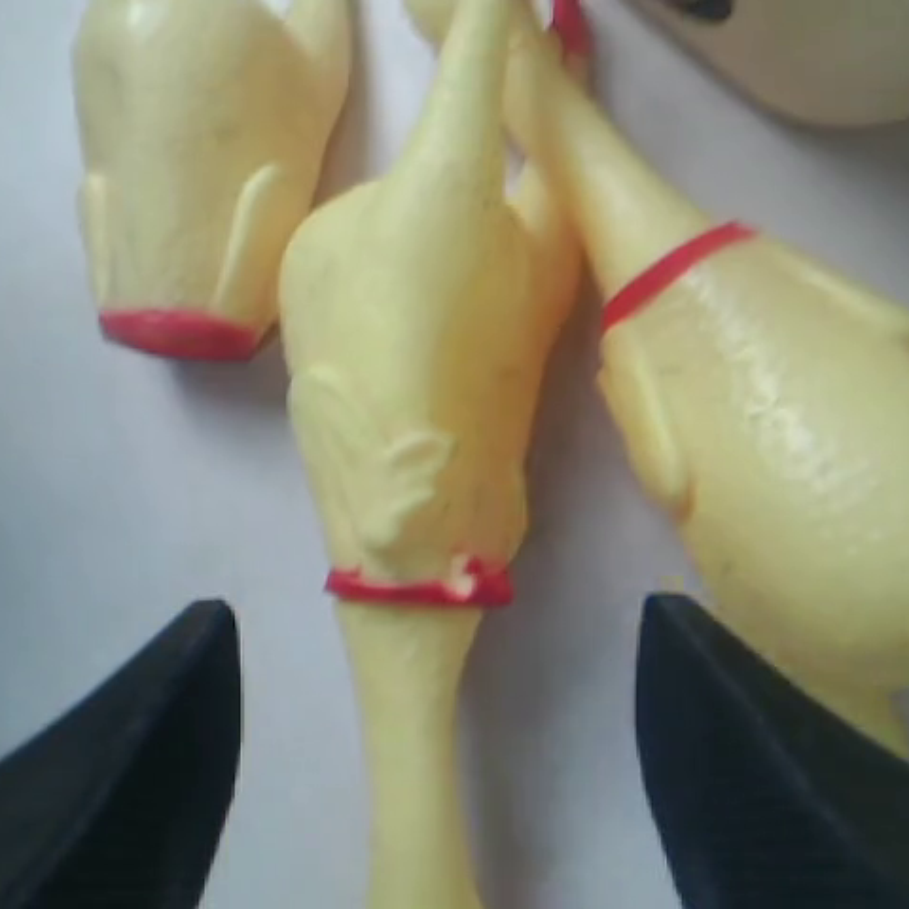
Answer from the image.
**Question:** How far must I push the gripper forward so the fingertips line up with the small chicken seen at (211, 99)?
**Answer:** roughly 18.9 cm

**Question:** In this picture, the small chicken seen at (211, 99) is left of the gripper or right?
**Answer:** left

